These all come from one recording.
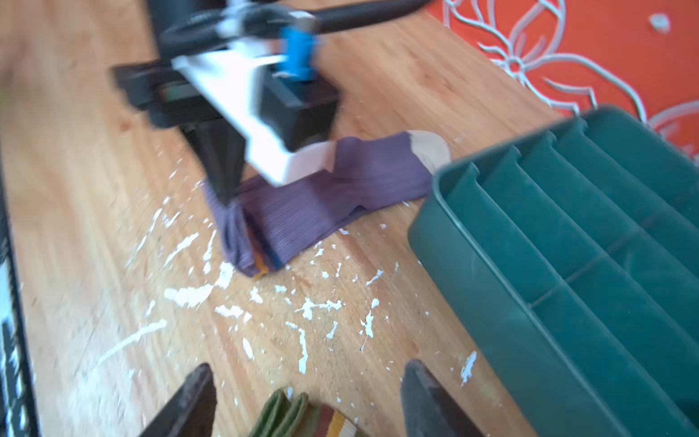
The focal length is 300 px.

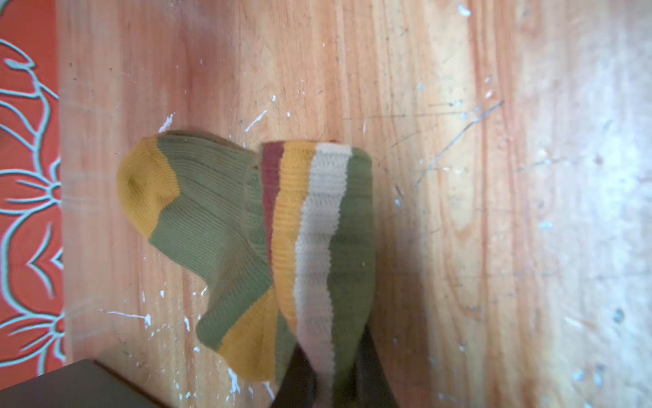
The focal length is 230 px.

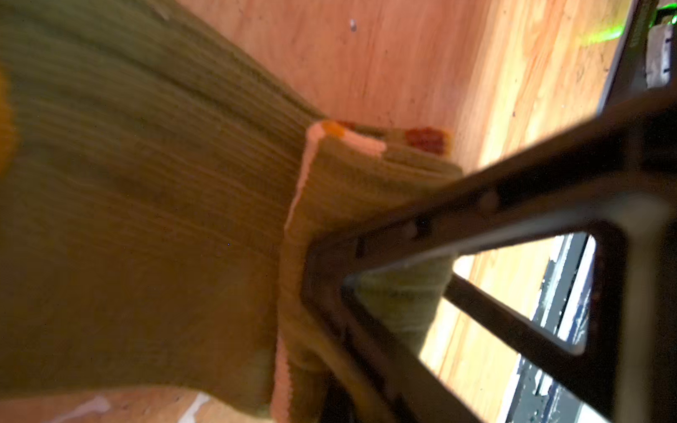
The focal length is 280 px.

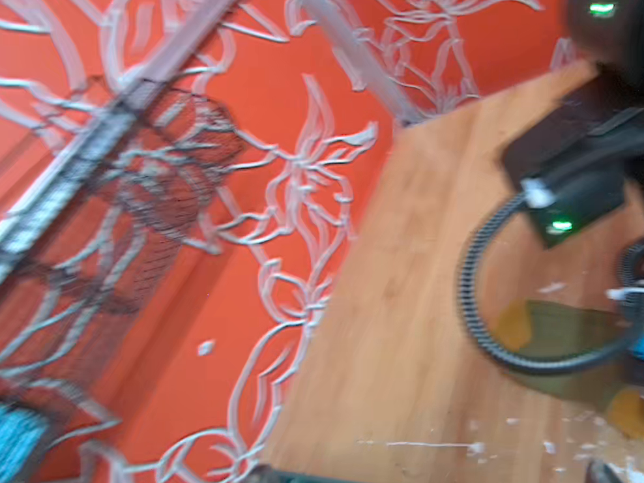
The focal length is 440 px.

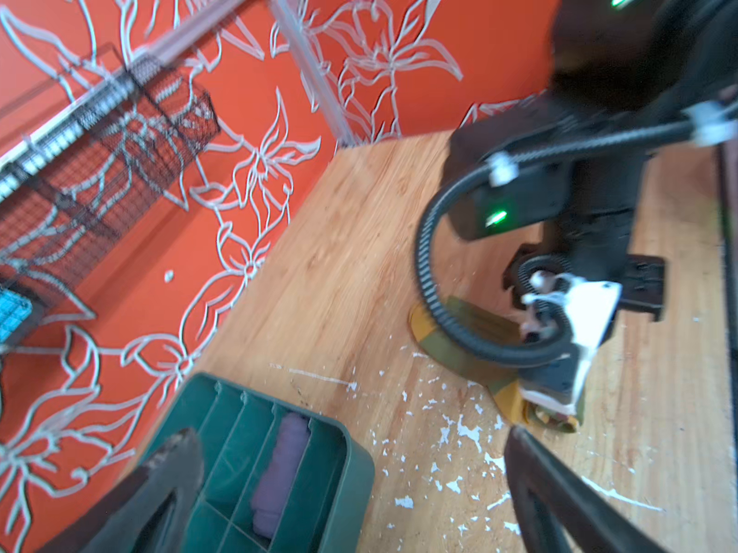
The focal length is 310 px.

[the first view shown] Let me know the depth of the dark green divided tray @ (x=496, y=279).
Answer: About 9.4in.
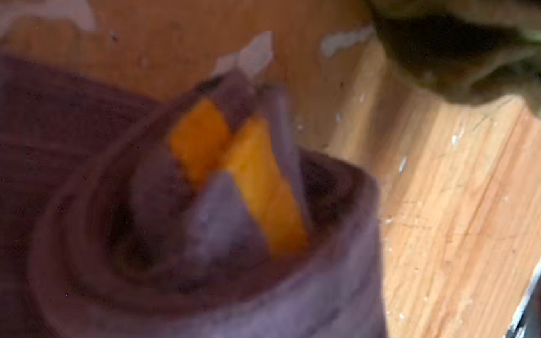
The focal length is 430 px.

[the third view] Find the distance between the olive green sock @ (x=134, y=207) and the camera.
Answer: Roughly 3.0in from the viewpoint.
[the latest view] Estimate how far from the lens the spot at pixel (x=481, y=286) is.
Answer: 6.5in or so.
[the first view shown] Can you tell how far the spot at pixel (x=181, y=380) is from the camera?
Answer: Somewhere near 8.5in.
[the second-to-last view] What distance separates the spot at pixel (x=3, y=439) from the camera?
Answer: I'd estimate 16.7in.
